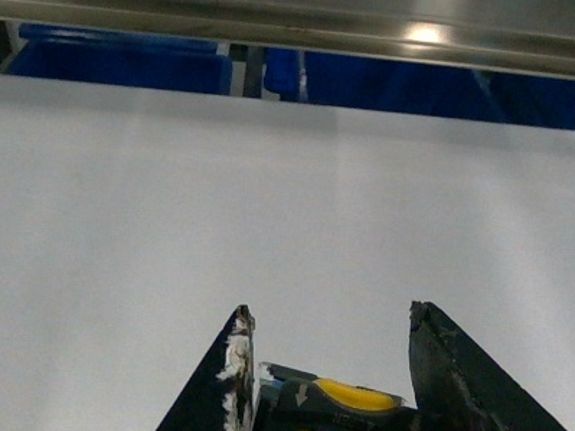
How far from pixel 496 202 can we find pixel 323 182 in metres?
0.134

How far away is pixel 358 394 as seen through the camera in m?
0.089

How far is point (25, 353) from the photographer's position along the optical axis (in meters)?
0.328

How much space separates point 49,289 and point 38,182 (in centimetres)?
9.2

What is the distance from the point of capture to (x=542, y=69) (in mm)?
423

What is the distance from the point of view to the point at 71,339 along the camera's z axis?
0.337 m

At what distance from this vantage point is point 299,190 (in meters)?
0.429

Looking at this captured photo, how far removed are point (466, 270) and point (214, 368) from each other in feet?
1.140

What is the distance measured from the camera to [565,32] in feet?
1.323

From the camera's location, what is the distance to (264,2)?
1.254ft

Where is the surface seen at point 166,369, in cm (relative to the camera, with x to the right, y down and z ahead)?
(-6.8, 8.7, 33.1)

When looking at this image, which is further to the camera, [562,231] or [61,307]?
[562,231]

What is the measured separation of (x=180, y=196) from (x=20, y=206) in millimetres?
107

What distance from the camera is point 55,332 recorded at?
0.338 metres

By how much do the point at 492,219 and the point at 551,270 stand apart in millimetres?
54

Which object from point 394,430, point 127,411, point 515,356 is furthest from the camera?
point 515,356

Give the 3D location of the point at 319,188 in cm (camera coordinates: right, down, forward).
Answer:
(2.3, -2.0, 43.2)

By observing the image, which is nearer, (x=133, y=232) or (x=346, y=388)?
(x=346, y=388)

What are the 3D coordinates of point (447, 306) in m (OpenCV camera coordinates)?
(0.103, 0.059, 0.380)

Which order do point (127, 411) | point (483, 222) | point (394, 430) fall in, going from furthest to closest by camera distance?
1. point (483, 222)
2. point (127, 411)
3. point (394, 430)

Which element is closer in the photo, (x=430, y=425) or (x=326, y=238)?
(x=430, y=425)

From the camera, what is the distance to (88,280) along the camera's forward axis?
1.191ft

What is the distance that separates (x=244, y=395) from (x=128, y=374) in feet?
0.880
